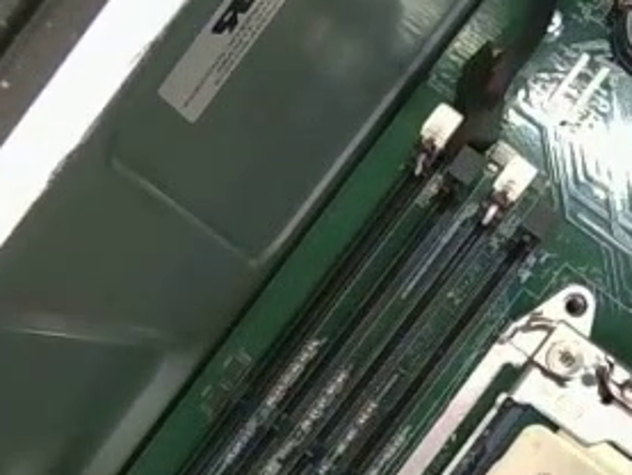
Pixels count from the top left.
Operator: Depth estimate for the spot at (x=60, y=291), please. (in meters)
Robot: The spot at (x=60, y=291) sits about 0.13 m away.
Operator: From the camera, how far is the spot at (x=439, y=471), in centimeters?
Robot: It's about 21 cm away.
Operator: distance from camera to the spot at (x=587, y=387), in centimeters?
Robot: 21 cm from the camera.
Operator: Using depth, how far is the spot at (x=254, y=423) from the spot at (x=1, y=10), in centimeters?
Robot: Just about 15 cm.
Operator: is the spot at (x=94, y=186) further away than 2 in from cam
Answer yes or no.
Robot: yes
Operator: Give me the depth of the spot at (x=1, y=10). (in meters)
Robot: Looks like 0.08 m.
